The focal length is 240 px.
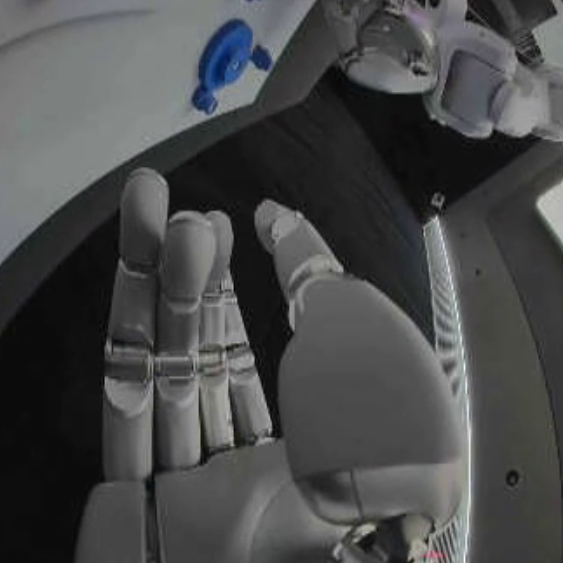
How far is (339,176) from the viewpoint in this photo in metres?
1.526

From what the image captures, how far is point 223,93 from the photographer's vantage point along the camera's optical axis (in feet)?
0.794

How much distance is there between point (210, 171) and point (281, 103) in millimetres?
446

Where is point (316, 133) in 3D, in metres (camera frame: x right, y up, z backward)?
(0.253, 0.856, -1.566)

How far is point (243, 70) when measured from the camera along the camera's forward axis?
0.653 feet

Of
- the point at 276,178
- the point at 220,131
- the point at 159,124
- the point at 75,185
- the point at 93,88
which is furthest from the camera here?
the point at 276,178

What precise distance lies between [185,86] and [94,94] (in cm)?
9.4

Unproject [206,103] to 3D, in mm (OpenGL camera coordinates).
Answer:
(-71, 139, -198)

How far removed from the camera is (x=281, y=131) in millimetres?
1290

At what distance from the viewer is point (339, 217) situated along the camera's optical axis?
1337 millimetres

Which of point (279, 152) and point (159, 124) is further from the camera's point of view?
point (279, 152)

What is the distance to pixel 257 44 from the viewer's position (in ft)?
0.711

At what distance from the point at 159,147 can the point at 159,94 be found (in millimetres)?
74

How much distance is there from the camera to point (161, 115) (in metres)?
0.173

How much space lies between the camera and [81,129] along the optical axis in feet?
0.337

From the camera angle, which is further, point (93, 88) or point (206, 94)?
point (206, 94)

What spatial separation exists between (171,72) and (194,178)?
719 millimetres

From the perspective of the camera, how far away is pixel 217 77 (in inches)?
7.15

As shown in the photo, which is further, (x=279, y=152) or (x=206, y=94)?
(x=279, y=152)

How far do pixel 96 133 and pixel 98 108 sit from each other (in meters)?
0.016

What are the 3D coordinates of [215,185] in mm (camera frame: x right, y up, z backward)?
(-250, 297, -851)

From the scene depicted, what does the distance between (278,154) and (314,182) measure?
9.98 inches

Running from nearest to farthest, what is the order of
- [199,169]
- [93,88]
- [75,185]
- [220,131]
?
[93,88] < [75,185] < [220,131] < [199,169]
